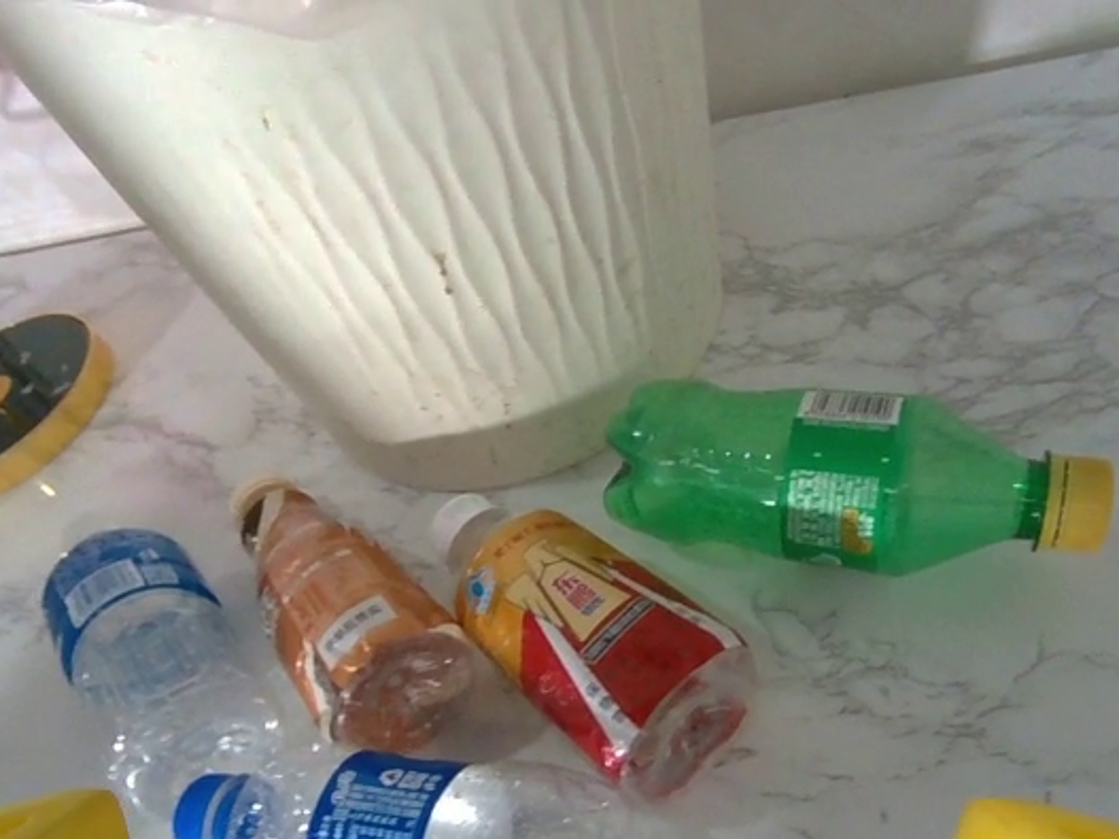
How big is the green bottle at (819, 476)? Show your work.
Physical size ≈ 15.1 cm
Edge pixels: (622, 457), (1112, 506)
Size in the image = √((1112 - 622)² + (506 - 457)²) = 492 px
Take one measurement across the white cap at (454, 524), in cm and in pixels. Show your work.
Physical size ≈ 2.6 cm
Edge pixels: (433, 545), (482, 498)
Size in the image = √((482 - 433)² + (545 - 498)²) = 68 px
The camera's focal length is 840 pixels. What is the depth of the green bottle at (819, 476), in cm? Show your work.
Depth = focal length · physical size / size in the image = 840 · 15.1 / 492 = 25.8 cm
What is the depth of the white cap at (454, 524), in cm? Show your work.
Depth = focal length · physical size / size in the image = 840 · 2.6 / 68 = 32.1 cm
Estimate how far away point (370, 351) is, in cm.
30.7
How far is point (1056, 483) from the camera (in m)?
0.250
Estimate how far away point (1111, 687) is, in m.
0.255
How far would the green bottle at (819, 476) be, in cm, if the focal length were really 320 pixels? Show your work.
Depth = focal length · physical size / size in the image = 320 · 15.1 / 492 = 9.8 cm
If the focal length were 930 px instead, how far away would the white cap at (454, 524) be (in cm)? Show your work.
Depth = focal length · physical size / size in the image = 930 · 2.6 / 68 = 35.6 cm
